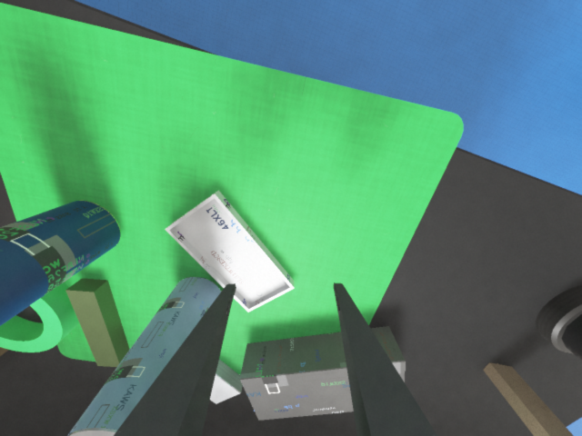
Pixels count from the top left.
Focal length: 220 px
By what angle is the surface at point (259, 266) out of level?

About 0°.

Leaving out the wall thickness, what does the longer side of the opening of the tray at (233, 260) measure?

About 12 cm.

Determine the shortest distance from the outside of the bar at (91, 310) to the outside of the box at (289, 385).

About 15 cm.

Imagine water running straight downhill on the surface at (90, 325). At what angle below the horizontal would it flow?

About 0°.

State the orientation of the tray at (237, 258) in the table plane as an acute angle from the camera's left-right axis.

About 56°.

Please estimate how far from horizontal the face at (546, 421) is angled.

About 90°.

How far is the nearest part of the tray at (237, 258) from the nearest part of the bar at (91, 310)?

About 11 cm.

